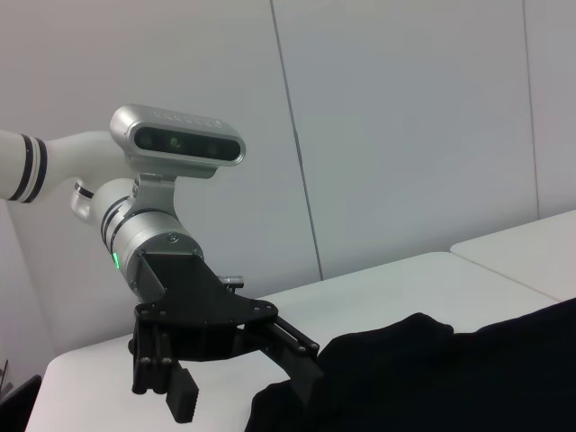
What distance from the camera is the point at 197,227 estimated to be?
806 millimetres

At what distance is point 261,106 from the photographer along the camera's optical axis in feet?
2.589

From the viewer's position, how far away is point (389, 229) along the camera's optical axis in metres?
0.881

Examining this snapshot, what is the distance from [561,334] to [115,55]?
62.5 cm

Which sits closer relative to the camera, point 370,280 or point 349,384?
point 349,384

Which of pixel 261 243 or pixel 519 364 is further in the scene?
pixel 261 243

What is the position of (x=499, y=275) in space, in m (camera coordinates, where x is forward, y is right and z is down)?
(0.721, 0.270, 0.076)

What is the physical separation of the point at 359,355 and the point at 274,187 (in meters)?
0.337

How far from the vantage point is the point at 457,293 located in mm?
690

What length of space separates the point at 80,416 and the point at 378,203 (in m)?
0.515

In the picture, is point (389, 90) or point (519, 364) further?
point (389, 90)

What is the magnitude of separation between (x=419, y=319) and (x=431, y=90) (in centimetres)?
38.9

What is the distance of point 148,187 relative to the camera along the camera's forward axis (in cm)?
42.3

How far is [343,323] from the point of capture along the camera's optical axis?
671 mm

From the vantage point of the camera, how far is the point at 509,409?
43.6 centimetres

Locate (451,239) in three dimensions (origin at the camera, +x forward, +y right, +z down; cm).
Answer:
(91.0, 26.3, 3.7)

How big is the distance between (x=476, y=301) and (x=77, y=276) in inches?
21.26

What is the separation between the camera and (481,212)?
911 mm

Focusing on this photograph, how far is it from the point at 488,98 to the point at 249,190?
0.402 m

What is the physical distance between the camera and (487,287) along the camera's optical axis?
69.4cm

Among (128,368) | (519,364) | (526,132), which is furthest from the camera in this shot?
(526,132)

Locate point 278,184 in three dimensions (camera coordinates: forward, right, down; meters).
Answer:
(0.823, -0.022, -0.051)

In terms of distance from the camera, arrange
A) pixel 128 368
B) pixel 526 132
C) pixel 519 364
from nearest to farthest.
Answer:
pixel 519 364, pixel 128 368, pixel 526 132
